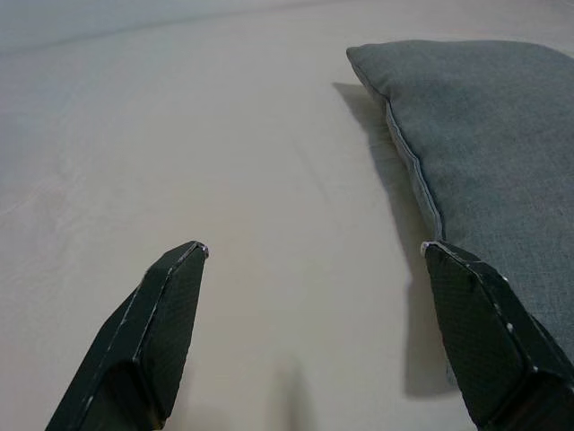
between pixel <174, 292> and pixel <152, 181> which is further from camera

pixel <152, 181>

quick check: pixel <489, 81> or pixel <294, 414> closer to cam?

pixel <294, 414>

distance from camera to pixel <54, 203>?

38.2 cm

